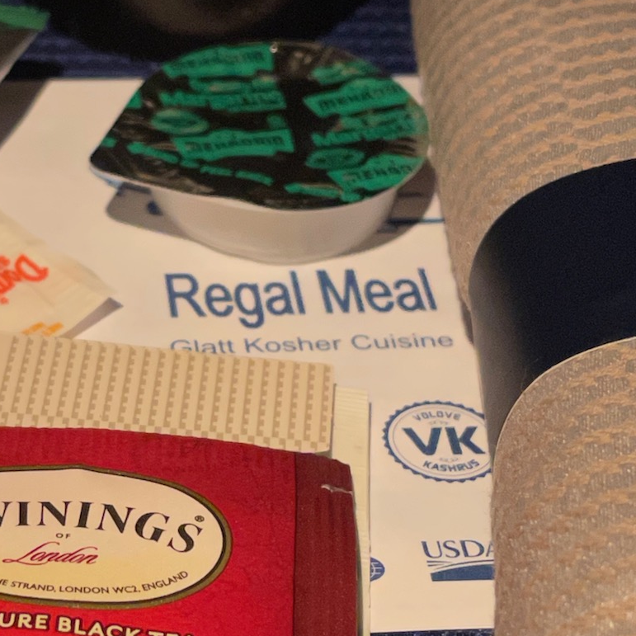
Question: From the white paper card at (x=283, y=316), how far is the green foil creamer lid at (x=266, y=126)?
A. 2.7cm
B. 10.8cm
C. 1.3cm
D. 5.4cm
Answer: A. 2.7cm

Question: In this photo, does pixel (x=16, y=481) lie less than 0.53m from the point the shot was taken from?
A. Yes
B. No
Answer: A. Yes

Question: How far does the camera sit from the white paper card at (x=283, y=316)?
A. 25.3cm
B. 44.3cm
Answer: A. 25.3cm

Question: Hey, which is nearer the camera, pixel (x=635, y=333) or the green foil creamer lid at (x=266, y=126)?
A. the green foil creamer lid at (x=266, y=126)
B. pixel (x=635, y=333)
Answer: B. pixel (x=635, y=333)

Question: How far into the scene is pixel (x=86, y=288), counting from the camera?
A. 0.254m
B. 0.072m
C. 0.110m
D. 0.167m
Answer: A. 0.254m

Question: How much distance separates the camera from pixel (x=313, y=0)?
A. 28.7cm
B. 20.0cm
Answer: A. 28.7cm

